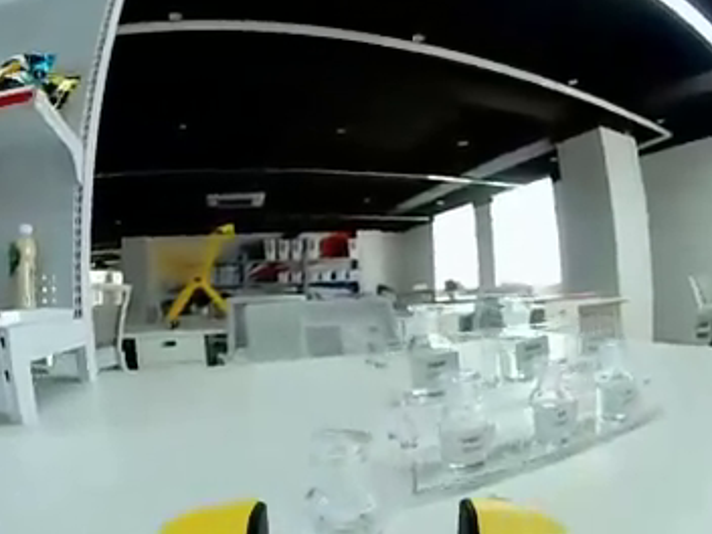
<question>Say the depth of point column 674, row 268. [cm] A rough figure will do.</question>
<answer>426 centimeters</answer>
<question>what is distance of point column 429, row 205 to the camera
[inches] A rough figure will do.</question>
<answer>228 inches</answer>
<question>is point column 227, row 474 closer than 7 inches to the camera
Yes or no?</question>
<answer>no</answer>
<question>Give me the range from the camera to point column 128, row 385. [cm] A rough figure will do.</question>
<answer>78 centimeters</answer>
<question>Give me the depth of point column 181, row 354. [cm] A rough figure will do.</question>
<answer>219 centimeters</answer>
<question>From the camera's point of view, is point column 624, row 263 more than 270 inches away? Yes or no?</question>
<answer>no</answer>
